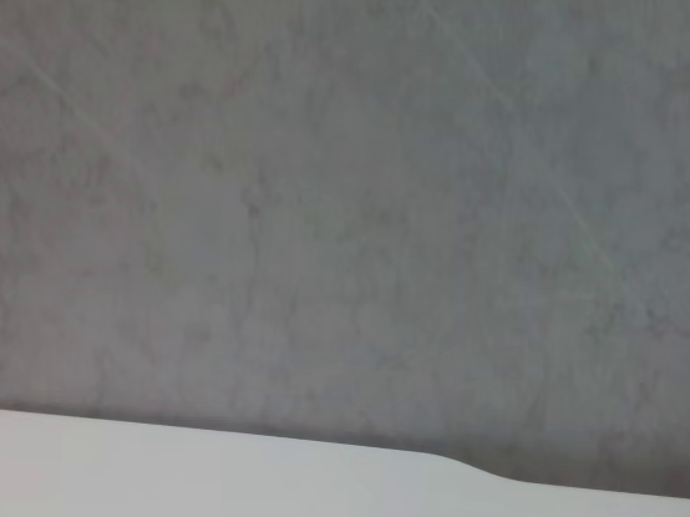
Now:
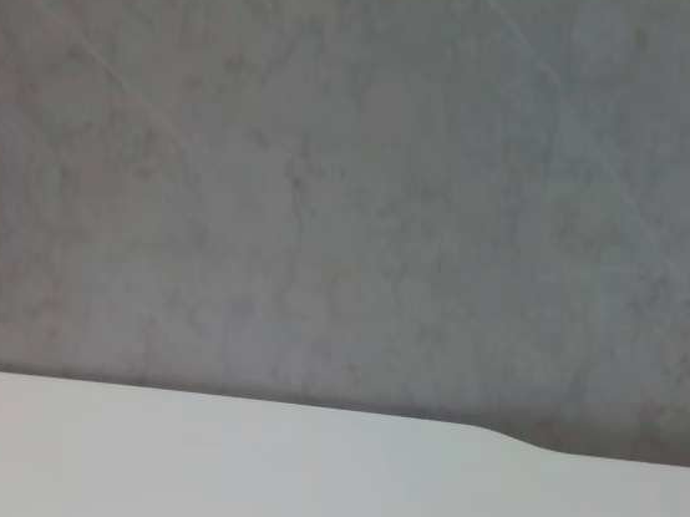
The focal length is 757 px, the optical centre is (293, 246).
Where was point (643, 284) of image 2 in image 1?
[599, 311]
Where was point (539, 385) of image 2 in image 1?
[499, 412]
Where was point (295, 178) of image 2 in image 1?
[252, 205]
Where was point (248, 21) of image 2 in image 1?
[202, 47]
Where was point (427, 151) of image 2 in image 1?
[384, 178]
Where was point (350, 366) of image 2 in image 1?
[309, 395]
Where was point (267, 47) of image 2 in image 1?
[221, 74]
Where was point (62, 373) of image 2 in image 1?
[13, 405]
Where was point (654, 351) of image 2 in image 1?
[612, 378]
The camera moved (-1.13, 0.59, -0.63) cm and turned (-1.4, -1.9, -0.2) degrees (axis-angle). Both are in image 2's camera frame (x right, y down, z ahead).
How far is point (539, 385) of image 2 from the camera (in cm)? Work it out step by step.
In image 1: (499, 412)
Lens distortion: small
With the camera's turn undone = (499, 412) rotated by (1.4, 1.9, 0.2) degrees = (525, 395)
Shift in x = 525 - 539 = -14 px
Pixels from centre = 525 - 293 = 232 px
Depth = (focal length * move right - pixels from centre * move ahead) / shift = (757 * (-1.13) - 232 * (-0.63)) / (-14) = (-855.41 - (-146.16)) / (-14) = -709.25 / (-14) = 50.7 cm
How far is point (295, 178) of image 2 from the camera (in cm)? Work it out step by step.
In image 1: (252, 205)
Lens distortion: small
With the camera's turn undone = (252, 205) rotated by (1.4, 1.9, 0.2) degrees = (277, 186)
Shift in x = 277 - 295 = -18 px
Pixels from centre = 277 - 293 = -16 px
Depth = (focal length * move right - pixels from centre * move ahead) / shift = (757 * (-1.13) - (-16) * (-0.63)) / (-18) = (-855.41 - 10.08) / (-18) = -865.49 / (-18) = 48.1 cm
